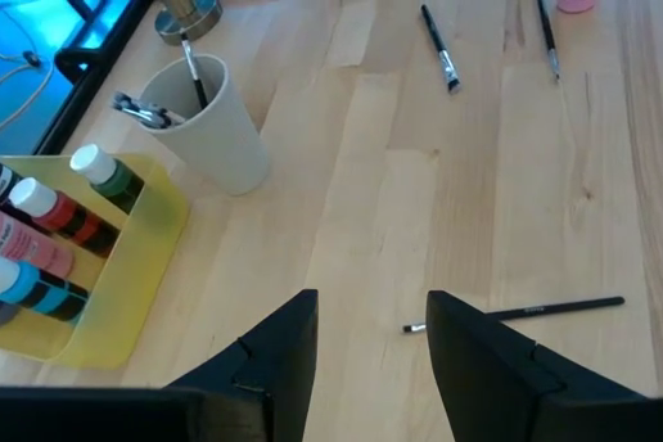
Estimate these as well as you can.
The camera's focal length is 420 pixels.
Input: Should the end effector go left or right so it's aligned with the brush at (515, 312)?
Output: right
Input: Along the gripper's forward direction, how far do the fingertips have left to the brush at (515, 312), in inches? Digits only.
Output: 5.8
